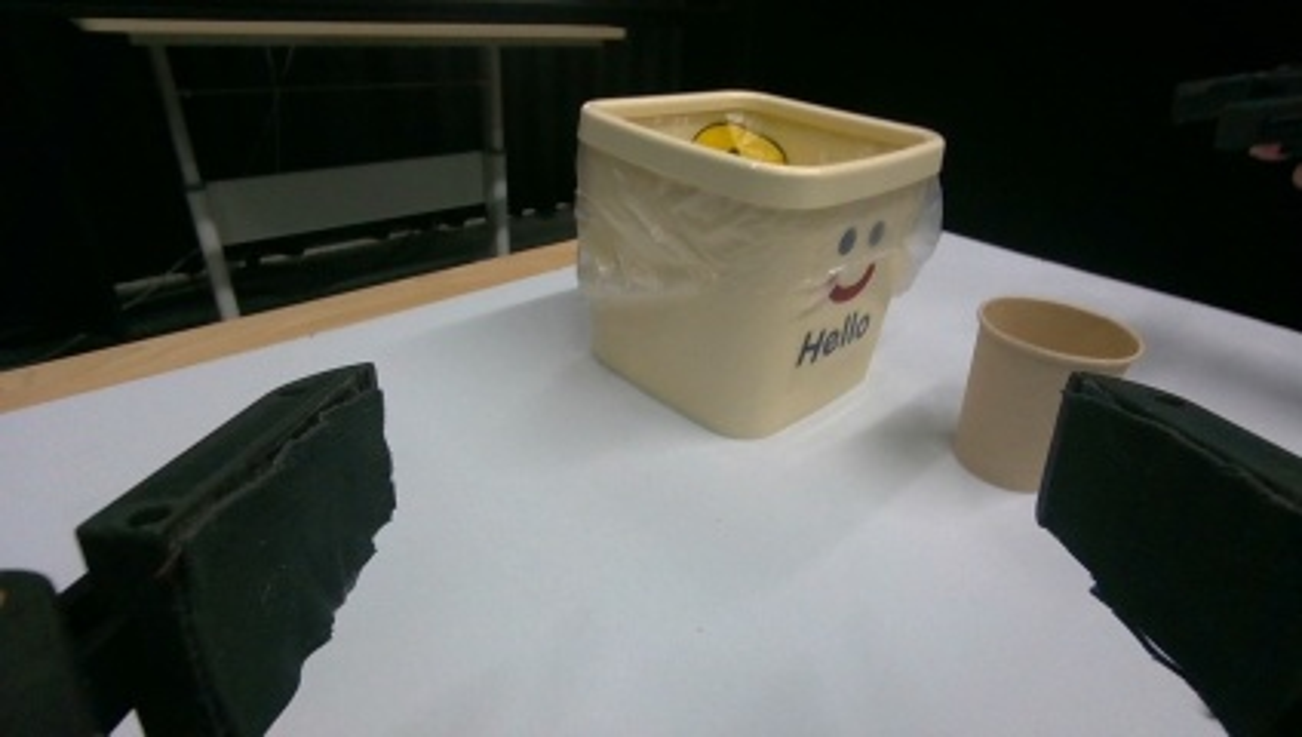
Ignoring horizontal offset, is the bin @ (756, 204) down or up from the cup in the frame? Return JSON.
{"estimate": "up"}

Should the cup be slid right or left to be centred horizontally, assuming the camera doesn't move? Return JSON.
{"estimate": "left"}

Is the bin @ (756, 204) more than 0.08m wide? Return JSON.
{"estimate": true}

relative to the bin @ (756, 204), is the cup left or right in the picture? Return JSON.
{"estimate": "right"}

